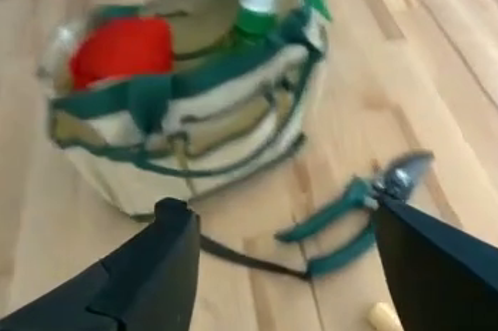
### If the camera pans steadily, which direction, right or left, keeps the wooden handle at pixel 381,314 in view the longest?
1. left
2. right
2

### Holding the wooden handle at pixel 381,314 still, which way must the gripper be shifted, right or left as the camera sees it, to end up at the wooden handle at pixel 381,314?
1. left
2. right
2

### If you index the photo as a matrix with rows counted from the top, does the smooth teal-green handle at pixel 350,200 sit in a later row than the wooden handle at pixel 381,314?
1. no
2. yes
1

